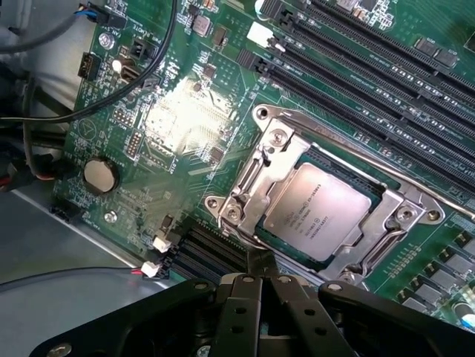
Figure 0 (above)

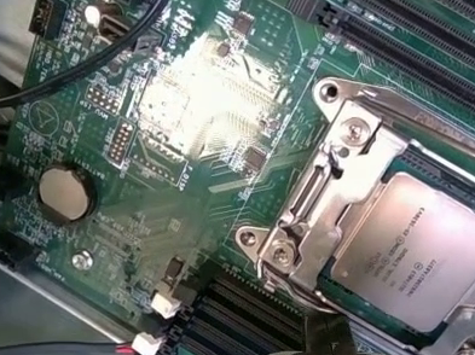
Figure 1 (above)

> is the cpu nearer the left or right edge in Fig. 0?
Right.
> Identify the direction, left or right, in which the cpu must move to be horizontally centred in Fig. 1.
Left.
